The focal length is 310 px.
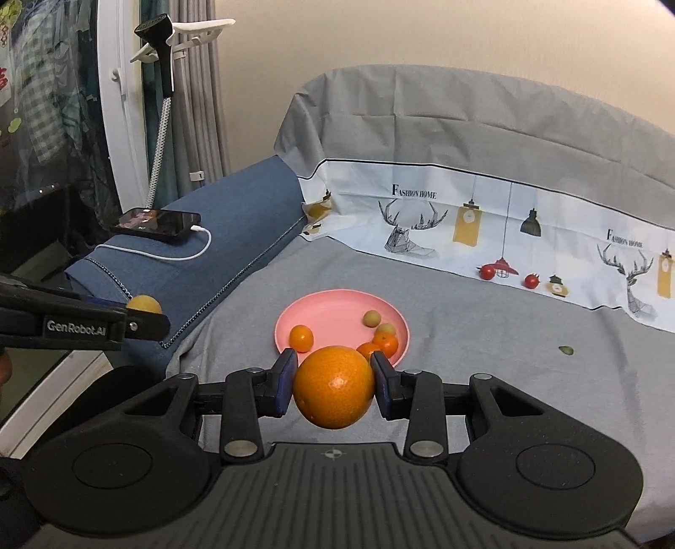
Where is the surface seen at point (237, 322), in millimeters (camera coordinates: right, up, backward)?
(-159, -63, -498)

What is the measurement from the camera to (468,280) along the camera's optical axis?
607 millimetres

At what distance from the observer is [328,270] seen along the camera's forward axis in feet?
2.101

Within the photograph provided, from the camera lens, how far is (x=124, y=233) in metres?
0.431

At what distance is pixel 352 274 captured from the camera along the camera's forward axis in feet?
2.078

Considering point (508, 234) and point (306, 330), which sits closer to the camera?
point (306, 330)

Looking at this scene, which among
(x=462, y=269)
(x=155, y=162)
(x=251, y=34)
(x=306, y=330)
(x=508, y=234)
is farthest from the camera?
(x=251, y=34)

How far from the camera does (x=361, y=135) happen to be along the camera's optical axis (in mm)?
747

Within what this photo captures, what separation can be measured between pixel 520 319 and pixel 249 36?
1.205m

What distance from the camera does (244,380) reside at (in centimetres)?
9.1

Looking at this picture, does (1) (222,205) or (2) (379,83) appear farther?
(2) (379,83)

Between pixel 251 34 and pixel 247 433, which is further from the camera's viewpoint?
pixel 251 34

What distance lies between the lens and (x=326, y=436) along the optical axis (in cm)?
34.3

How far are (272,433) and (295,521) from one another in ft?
1.143

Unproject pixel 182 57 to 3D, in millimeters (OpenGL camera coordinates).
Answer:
(-445, 658, -669)

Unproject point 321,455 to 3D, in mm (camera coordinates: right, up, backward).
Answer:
(-3, -34, -56)

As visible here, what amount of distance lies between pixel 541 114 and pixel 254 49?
37.51 inches

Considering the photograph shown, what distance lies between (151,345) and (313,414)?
1.169 feet

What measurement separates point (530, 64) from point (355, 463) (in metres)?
1.012

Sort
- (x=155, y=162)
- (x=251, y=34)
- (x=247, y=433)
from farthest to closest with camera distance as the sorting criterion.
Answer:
(x=251, y=34)
(x=155, y=162)
(x=247, y=433)

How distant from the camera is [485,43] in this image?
0.626 m

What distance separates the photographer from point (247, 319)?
0.506 m

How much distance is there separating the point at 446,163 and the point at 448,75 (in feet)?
0.785
